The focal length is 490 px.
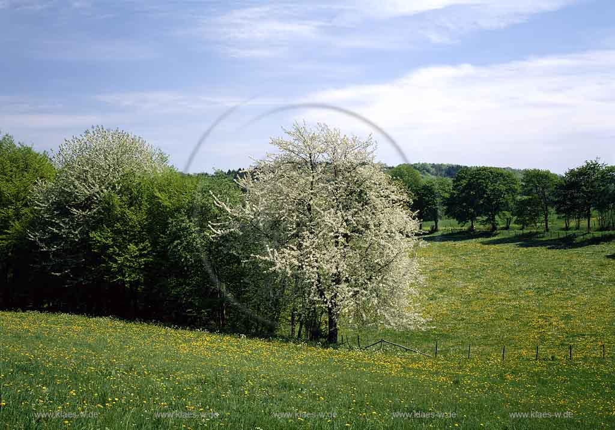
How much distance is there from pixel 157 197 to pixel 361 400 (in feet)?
108

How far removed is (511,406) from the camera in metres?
16.9

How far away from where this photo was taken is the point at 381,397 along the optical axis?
16.0 metres

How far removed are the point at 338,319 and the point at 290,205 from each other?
8356mm

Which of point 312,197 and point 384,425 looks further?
point 312,197

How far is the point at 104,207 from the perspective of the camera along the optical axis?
44.5m

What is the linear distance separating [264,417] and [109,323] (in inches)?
1077

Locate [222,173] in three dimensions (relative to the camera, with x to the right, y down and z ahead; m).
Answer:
(-7.64, -3.73, 43.97)

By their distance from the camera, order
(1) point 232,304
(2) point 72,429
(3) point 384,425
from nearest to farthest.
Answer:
1. (2) point 72,429
2. (3) point 384,425
3. (1) point 232,304

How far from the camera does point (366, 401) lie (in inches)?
600

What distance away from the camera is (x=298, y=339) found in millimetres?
34562

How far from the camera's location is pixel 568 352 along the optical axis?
34.0 metres

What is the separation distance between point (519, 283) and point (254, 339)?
42.7 m

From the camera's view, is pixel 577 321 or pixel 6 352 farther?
pixel 577 321

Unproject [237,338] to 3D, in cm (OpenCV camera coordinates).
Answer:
(-451, 798, 3153)

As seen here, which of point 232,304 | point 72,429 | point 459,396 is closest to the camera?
point 72,429

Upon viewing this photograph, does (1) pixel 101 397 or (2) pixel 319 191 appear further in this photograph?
(2) pixel 319 191

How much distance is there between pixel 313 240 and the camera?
3195cm

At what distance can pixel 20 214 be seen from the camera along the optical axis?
48406 millimetres

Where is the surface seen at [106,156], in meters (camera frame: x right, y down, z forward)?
(-19.88, -5.83, 48.41)

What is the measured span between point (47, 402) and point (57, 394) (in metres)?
0.90

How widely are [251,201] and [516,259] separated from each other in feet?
179

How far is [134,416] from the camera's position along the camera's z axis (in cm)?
1063
